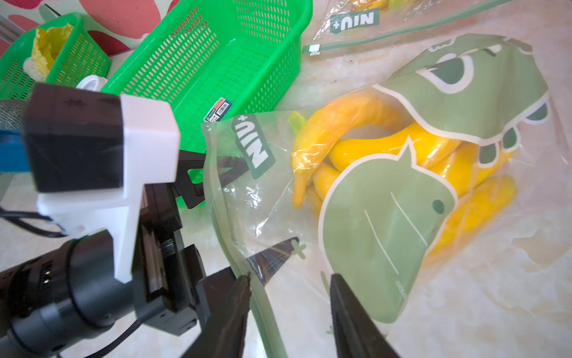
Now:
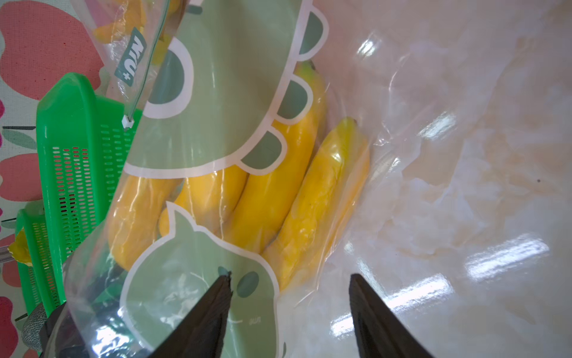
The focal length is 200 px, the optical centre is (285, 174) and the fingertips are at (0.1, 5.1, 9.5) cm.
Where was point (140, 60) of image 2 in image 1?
[362, 26]
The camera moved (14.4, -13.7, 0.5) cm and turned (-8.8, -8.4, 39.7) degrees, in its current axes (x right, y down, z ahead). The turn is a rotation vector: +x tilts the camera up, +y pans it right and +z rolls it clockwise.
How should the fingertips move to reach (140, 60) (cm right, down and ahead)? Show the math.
Same point in image 1: (362, 26)
Lens distortion: small
With the camera's turn undone = (362, 26) rotated by (8.8, 8.4, -39.7) degrees = (261, -62)
Parallax in y = -62 - 60 = -122 px
Pixels from centre = -62 - 174 = -236 px
Depth = (focal length × move down - pixels from centre × move ahead) / parallax = (200 × (-13.7) - (-236) × 0.5) / (-122) = (-2740 - (-118)) / (-122) = -2622 / (-122) = 21.5 cm
Right of the camera ≈ -15.6 cm
Down from the camera ≈ -11.5 cm
From the fingertips = (right, down, depth) - fingertips = (-15.6, -11.5, 21.5) - (0.1, 5.1, 9.5) = (-15.7, -16.6, 12.0) cm
Between the fingers? no
